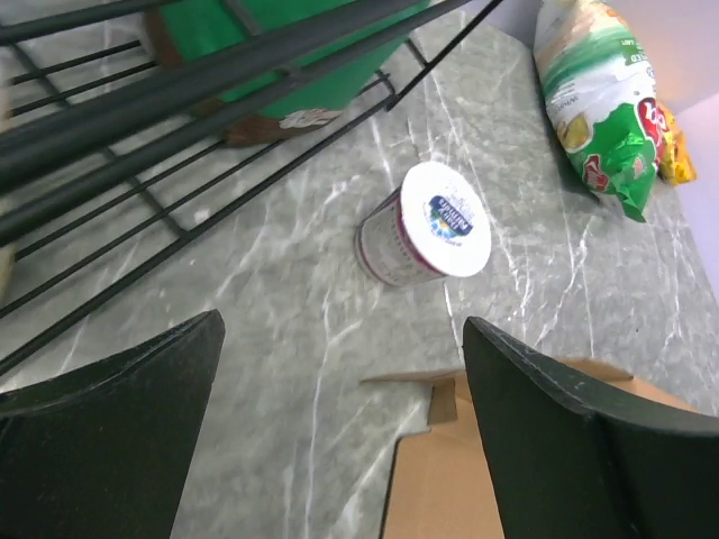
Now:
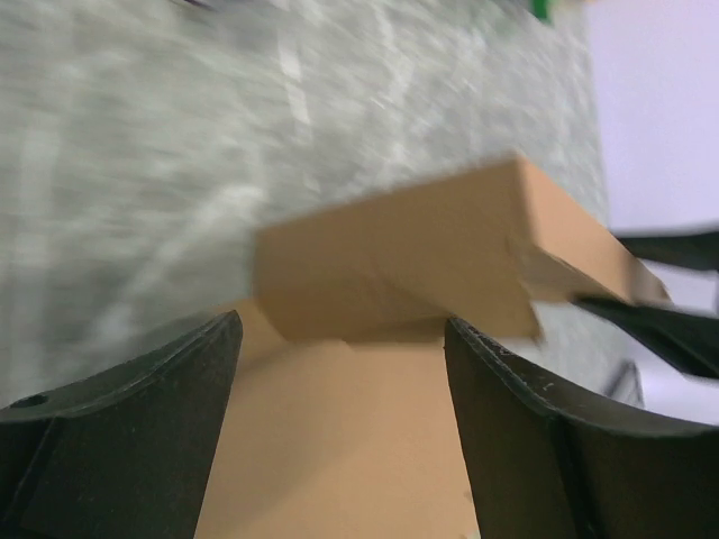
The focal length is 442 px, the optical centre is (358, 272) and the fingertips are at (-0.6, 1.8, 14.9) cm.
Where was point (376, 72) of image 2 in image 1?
[507, 296]
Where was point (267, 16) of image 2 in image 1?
[432, 278]
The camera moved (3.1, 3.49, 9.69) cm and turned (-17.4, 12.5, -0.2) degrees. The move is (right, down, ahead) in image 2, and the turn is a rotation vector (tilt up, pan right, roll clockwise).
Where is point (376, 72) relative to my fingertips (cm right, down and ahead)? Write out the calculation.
Match in image 1: (507, 296)
Lens distortion: small
Corrected for the turn = (507, 296) rotated by (17.4, -12.5, 0.2) degrees = (408, 161)
Disparity in y = 161 - 72 = 89 px
Pixels from centre = 161 - 272 = -111 px
Depth = (focal length * move down - pixels from centre * move ahead) / disparity = (442 * 3.49 - (-111) * 9.69) / 89 = (1542.58 - (-1075.59)) / 89 = 2618.17 / 89 = 29.4 cm
Right of the camera = (x - centre x) * depth / focal length = (376 - 358) * 29.4 / 442 = 1.2 cm
Down from the camera = (y - centre y) * depth / focal length = (72 - 272) * 29.4 / 442 = -13.3 cm
Offset = (right, down, depth) - fingertips = (1.2, -13.3, 29.4) - (-0.6, 1.8, 14.9) = (1.8, -15.1, 14.5) cm
If I closed now, would that point be between the fingertips? no
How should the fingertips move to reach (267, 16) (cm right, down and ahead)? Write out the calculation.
Match in image 1: (432, 278)
Lens distortion: small
Corrected for the turn = (432, 278) rotated by (17.4, -12.5, 0.2) degrees = (335, 140)
Disparity in y = 140 - 16 = 124 px
Pixels from centre = 140 - 272 = -132 px
Depth = (focal length * move down - pixels from centre * move ahead) / disparity = (442 * 3.49 - (-132) * 9.69) / 124 = (1542.58 - (-1279.08)) / 124 = 2821.66 / 124 = 22.8 cm
Right of the camera: about -4.7 cm
Down from the camera: about -13.4 cm
Offset = (right, down, depth) - fingertips = (-4.7, -13.4, 22.8) - (-0.6, 1.8, 14.9) = (-4.1, -15.2, 7.9) cm
If I closed now, would that point be between the fingertips? no
